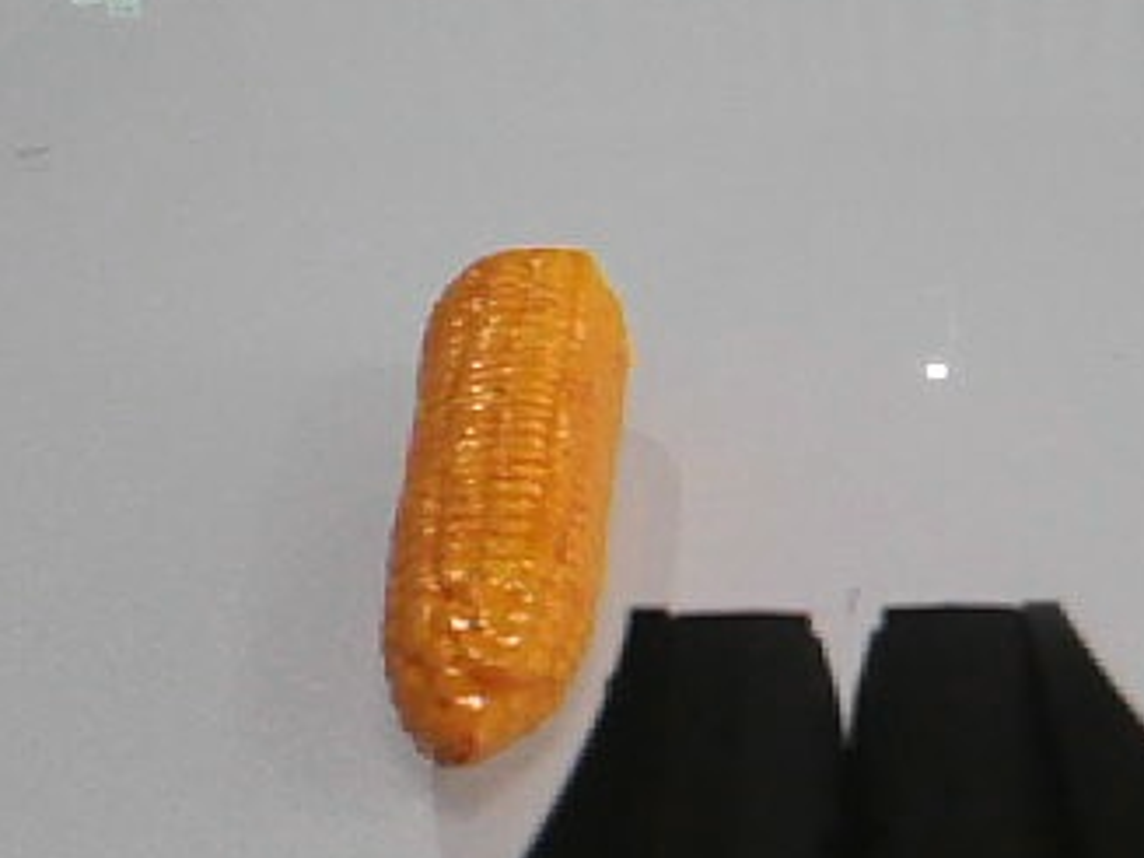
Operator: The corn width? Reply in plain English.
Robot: A gripper closing on the corn needs an opening of about 4.2 centimetres.
